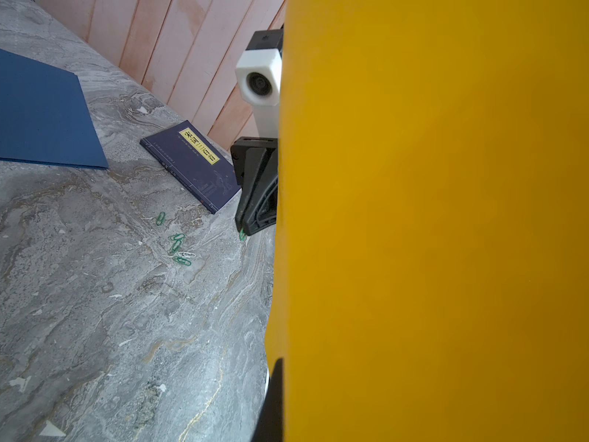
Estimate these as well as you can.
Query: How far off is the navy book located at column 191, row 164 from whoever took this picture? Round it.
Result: 49cm
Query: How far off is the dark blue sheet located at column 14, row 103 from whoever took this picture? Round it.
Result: 34cm
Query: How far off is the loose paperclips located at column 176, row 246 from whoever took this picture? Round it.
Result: 39cm
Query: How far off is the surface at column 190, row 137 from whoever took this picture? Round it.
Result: 53cm
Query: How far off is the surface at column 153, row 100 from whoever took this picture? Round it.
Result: 54cm
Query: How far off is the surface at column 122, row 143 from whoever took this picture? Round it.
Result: 43cm
